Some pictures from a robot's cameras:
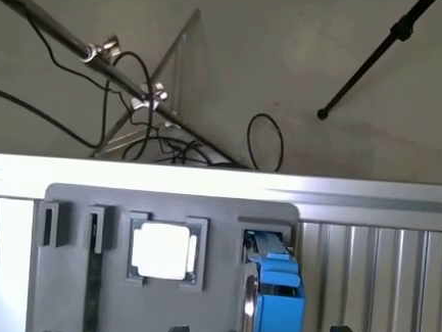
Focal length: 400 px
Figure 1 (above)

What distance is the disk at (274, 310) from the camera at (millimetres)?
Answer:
roughly 168 mm
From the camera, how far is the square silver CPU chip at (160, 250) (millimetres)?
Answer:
roughly 311 mm
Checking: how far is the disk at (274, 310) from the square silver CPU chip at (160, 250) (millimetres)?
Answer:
roughly 159 mm
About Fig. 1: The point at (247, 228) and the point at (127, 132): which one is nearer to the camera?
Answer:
the point at (247, 228)
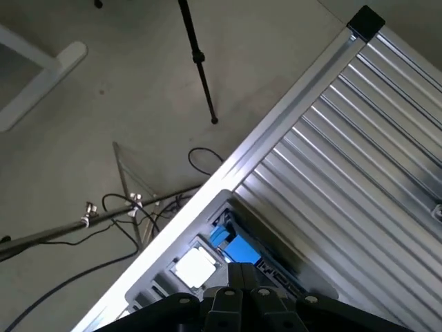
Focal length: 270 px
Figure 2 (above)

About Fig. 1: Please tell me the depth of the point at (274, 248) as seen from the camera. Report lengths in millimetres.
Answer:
roughly 219 mm
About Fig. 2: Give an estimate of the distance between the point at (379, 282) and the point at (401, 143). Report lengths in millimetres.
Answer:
roughly 194 mm
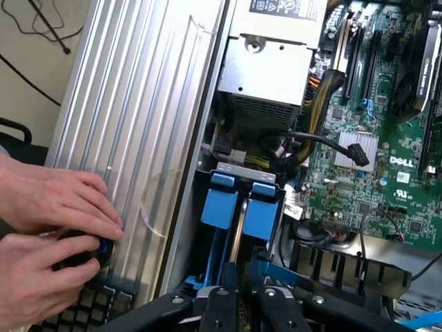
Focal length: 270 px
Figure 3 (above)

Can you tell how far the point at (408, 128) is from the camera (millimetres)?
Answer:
roughly 325 mm
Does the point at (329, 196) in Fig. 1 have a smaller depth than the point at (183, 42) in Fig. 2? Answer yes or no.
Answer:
yes
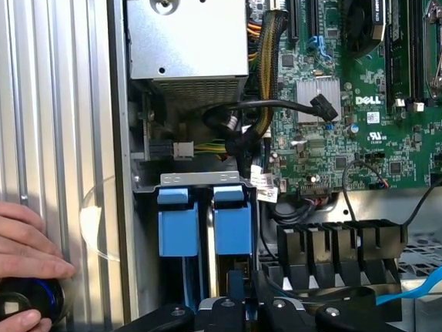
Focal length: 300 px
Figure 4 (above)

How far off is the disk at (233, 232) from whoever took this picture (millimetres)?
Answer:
roughly 174 mm
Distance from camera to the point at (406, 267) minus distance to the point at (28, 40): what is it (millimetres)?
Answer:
roughly -67 mm
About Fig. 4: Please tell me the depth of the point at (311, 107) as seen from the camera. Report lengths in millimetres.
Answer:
roughly 237 mm
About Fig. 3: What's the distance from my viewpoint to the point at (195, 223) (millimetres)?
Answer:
roughly 231 mm
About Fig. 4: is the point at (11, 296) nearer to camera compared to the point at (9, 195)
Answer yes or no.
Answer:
yes
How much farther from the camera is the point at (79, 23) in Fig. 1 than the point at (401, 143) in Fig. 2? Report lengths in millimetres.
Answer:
855 mm
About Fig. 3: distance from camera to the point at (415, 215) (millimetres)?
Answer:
roughly 314 mm
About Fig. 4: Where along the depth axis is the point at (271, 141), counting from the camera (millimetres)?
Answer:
roughly 311 mm
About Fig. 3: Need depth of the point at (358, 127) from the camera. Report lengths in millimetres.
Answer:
roughly 330 mm
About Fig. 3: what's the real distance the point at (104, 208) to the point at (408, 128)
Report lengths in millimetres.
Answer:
roughly 387 mm
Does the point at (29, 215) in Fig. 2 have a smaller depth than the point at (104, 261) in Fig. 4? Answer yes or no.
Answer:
no
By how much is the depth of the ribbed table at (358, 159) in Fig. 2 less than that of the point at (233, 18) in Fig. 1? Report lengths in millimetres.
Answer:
823 mm
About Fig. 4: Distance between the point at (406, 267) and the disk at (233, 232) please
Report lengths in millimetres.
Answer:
roughly 184 mm
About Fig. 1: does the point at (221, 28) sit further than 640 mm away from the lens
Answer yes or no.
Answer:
yes
